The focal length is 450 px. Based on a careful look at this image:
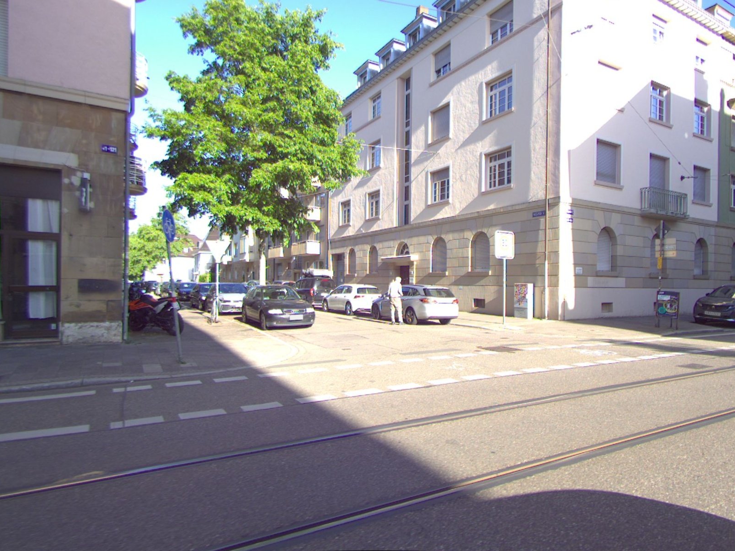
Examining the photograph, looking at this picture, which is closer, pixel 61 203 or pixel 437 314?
pixel 61 203

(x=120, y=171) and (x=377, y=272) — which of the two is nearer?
(x=120, y=171)

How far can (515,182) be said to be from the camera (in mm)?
19524

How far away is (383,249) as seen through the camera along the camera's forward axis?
29.2 m

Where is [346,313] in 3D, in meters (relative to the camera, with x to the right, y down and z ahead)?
(-0.95, 1.64, 20.29)

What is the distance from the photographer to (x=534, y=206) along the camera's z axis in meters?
18.6

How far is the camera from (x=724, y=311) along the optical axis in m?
17.3

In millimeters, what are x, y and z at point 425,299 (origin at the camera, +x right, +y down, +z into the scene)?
(2114, 817, 16296)

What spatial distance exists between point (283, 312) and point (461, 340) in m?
5.99

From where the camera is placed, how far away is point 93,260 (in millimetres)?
10123

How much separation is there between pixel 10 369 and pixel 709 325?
20.2 meters

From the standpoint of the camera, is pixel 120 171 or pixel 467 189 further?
pixel 467 189

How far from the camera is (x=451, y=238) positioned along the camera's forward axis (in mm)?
23225

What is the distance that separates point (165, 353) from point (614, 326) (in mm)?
13700

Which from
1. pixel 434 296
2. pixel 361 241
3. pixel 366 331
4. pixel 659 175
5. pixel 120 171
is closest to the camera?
pixel 120 171

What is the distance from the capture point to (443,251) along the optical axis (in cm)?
2435

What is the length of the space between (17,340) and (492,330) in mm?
11760

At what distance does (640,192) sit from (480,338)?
13913 mm

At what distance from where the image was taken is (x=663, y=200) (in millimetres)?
21489

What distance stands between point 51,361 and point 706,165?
1137 inches

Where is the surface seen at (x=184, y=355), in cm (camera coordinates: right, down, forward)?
(-353, 148, 881)

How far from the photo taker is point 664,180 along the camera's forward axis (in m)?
21.6

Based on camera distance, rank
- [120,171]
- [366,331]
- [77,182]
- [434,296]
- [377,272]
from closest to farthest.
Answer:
[77,182]
[120,171]
[366,331]
[434,296]
[377,272]
